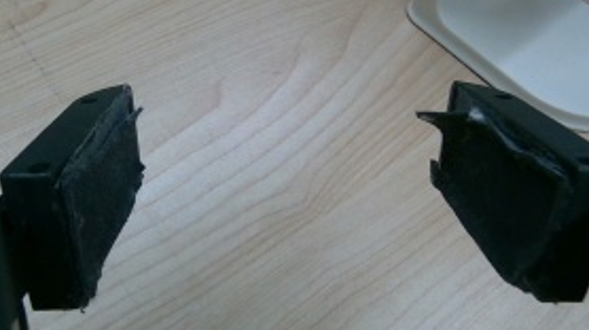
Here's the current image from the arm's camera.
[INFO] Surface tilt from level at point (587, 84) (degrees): 1
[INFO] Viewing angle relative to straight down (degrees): 31
